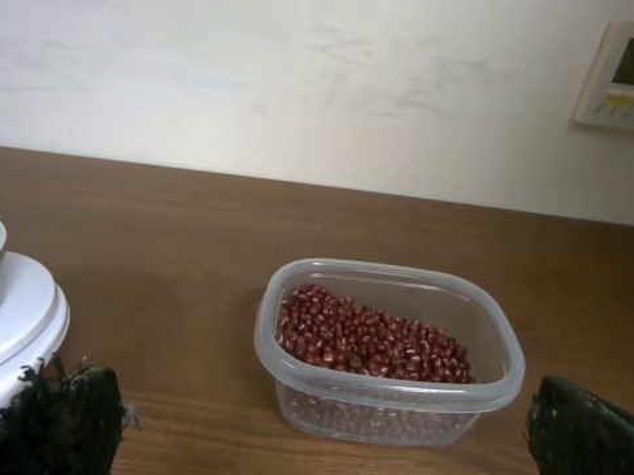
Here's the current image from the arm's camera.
If the camera-carrying gripper advances 5.5 cm, do the fingertips travel past the point even with the container at <345, 407>? Reply YES or NO.

NO.

Up or down: which image direction moves the gripper toward the container at <345, 407>?

Down.

